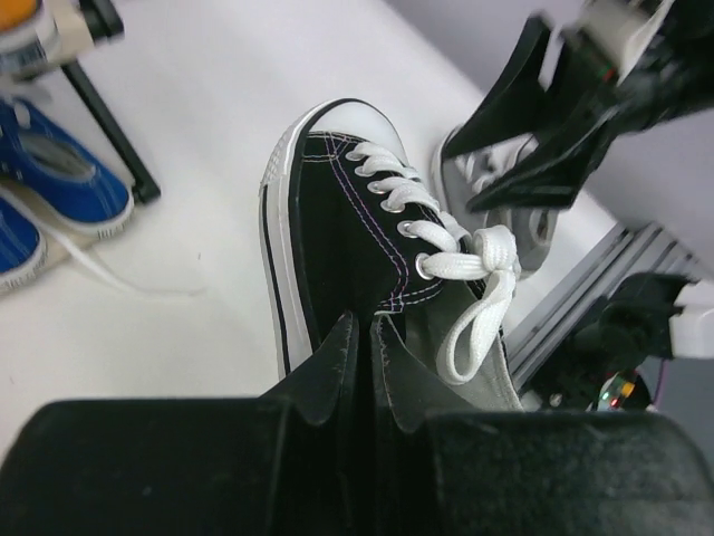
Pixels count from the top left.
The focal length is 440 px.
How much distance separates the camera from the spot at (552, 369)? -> 53 cm.
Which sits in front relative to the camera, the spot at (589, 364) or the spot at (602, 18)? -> The spot at (602, 18).
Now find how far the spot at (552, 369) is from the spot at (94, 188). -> 52 cm.
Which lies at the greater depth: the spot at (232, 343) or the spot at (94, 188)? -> The spot at (232, 343).
